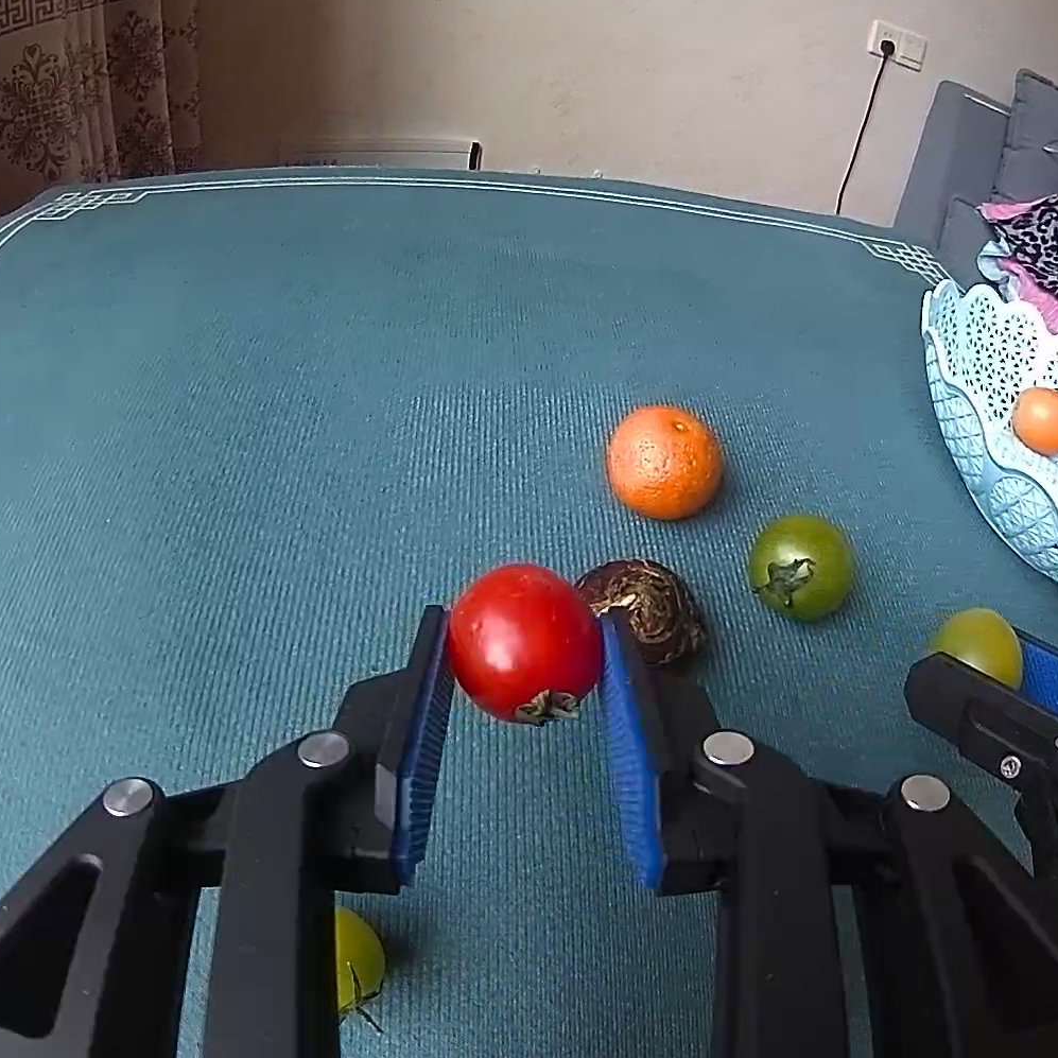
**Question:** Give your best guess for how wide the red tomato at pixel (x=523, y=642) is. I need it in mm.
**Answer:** 28 millimetres

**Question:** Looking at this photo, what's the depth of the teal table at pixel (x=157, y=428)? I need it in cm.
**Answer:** 22.5 centimetres

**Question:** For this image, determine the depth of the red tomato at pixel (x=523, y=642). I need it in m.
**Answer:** 0.105 metres

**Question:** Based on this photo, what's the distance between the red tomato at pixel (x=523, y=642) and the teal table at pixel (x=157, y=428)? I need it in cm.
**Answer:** 19.0 centimetres

